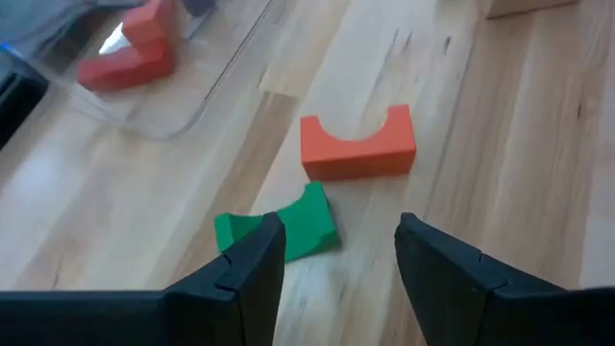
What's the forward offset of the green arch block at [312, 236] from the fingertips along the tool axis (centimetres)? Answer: 4.9 cm
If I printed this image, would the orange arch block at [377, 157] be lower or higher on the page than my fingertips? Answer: higher
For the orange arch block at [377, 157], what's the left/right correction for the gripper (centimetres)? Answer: right: 2.5 cm
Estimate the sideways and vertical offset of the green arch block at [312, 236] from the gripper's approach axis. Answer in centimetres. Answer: left: 0.9 cm, then down: 3.2 cm
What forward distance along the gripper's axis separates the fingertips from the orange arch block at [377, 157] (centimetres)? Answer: 6.2 cm
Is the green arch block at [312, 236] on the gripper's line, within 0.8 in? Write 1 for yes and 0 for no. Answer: 0
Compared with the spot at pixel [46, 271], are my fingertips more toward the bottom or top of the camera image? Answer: top
